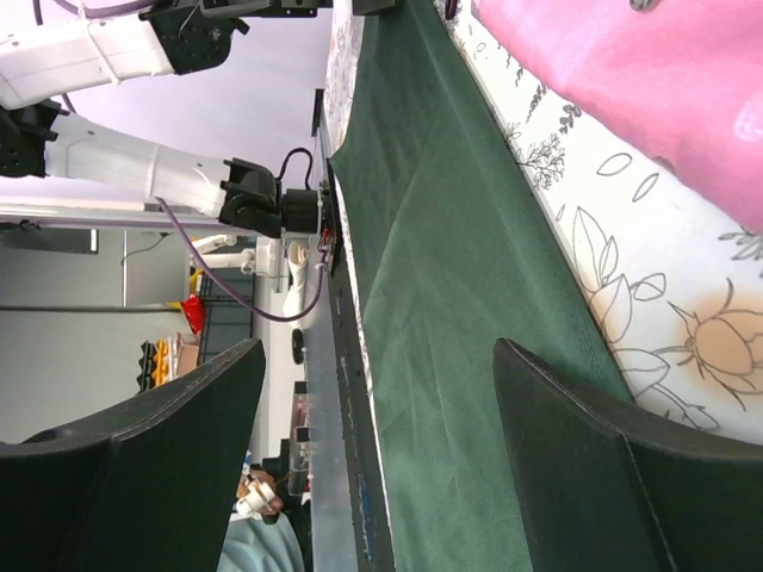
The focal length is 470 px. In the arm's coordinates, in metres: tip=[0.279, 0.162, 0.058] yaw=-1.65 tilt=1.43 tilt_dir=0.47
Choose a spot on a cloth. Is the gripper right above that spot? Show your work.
Cloth: at (669, 74)
Spot straight below the gripper: (523, 351)
Gap right in the picture: about 0.075 m
Gap up in the picture: about 0.056 m
Picture right, in the arm's axes = (cos(yaw), sin(yaw)) = (cos(-1.65), sin(-1.65)) = (-0.079, -0.997)
Picture up, in the arm's axes = (-sin(yaw), cos(yaw)) = (0.997, -0.079)
Move = gap right * picture right + gap up * picture up = 0.075 * (-0.079, -0.997) + 0.056 * (0.997, -0.079) = (0.050, -0.079) m
Target = tip + move = (0.279, 0.162) + (0.050, -0.079) = (0.329, 0.083) m
Length of the move = sqrt(0.050^2 + (-0.079)^2) = 0.093 m
Lined up (within 0.02 m)? 0.093 >= 0.02, so no
